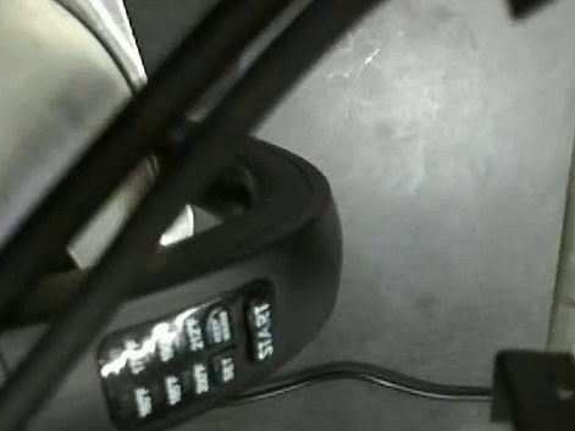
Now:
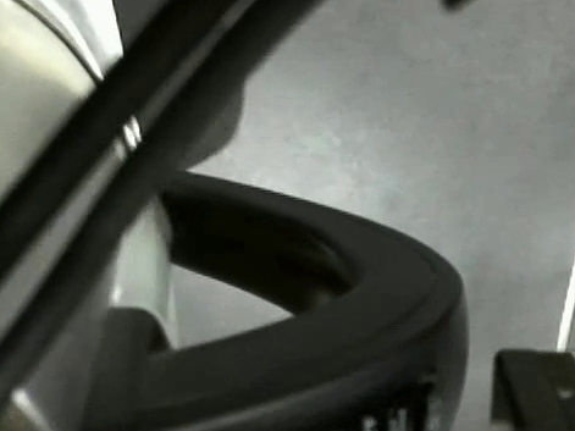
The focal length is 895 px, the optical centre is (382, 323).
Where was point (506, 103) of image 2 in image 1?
[485, 28]
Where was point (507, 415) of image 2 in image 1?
on the gripper
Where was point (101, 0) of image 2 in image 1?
out of view
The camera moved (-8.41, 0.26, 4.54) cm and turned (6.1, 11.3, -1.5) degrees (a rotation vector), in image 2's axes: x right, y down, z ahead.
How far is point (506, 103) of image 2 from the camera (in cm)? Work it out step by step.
Same point in image 1: (485, 28)
Lens distortion: small
Corrected for the turn = (485, 28) rotated by (-6.1, -11.3, 1.5) degrees = (314, 132)
Disparity in x = 314 - 506 = -192 px
Pixels from centre = 314 - 382 = -68 px
Depth = (focal length * move right - pixels from centre * move ahead) / disparity = (895 * (-8.41) - (-68) * 4.54) / (-192) = (-7526.95 - (-308.72)) / (-192) = -7218.23 / (-192) = 37.6 cm
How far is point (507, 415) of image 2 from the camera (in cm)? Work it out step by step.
Same point in image 1: it moves with the camera, so can't triangulate
Estimated depth: about 15.1 cm
